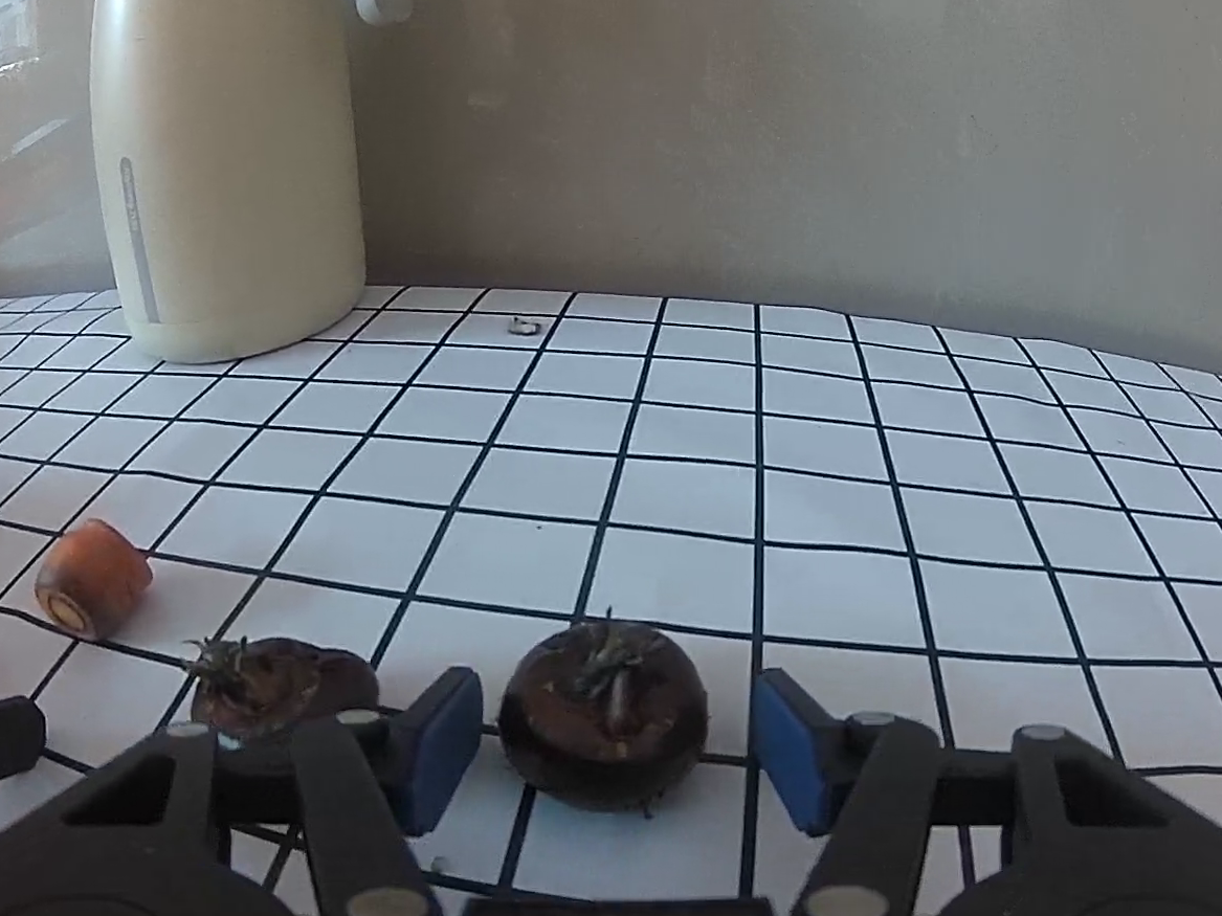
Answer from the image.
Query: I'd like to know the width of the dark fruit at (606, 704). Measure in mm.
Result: 41 millimetres
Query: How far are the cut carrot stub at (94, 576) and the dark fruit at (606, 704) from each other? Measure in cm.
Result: 14.4 centimetres
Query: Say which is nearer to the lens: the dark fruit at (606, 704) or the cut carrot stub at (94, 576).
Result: the dark fruit
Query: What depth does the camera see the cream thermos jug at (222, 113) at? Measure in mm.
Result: 268 millimetres
